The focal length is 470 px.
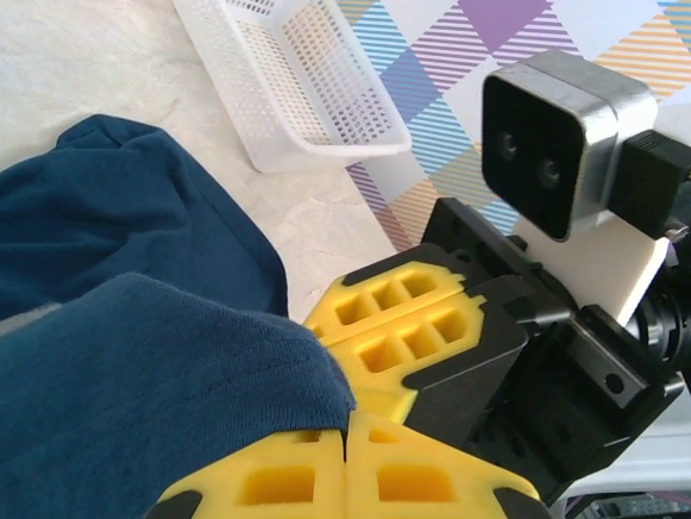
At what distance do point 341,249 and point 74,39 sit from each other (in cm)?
38.5

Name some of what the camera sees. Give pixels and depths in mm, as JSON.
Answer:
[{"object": "navy fabric", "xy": [112, 381], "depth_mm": 108}]

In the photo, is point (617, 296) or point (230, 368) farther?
point (617, 296)

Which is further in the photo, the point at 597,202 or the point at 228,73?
the point at 228,73

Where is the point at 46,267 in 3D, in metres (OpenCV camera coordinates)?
(-0.228, 0.006, 0.352)

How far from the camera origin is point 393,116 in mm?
692

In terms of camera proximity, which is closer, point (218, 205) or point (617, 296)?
point (617, 296)

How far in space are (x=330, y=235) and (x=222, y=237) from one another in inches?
6.90

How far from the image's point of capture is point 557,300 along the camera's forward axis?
146mm

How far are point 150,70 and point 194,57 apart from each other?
3.21 inches

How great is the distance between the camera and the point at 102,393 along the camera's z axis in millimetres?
108

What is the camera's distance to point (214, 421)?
94 mm

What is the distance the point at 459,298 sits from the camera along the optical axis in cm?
14.5

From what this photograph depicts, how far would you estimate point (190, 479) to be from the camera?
66 millimetres

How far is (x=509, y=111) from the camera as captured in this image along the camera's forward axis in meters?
0.130

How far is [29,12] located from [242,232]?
0.989 feet

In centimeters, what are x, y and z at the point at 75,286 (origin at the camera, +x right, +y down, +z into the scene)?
(-20.8, 2.1, 35.5)

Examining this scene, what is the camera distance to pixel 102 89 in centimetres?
48.1
